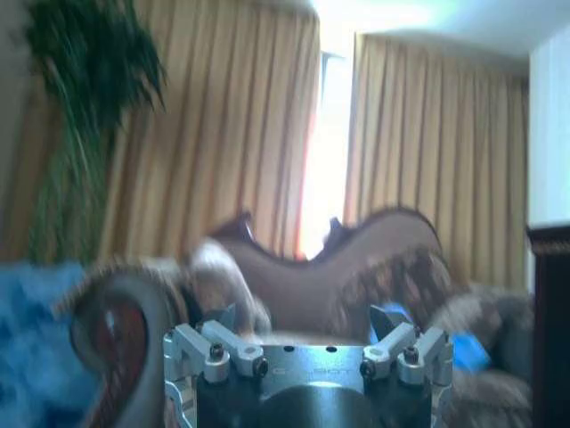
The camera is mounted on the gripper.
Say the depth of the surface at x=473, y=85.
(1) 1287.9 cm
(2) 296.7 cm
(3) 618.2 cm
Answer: 2
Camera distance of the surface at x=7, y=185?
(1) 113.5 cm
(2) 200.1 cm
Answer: 2
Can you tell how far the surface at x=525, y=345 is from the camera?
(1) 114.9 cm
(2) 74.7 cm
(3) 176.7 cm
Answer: 1
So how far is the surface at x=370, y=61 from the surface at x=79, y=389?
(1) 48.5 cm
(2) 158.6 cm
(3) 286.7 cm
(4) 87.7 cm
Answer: 3
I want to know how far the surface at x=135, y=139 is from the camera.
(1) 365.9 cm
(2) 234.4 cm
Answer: 2
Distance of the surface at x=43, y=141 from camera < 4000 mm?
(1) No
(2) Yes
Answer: 2
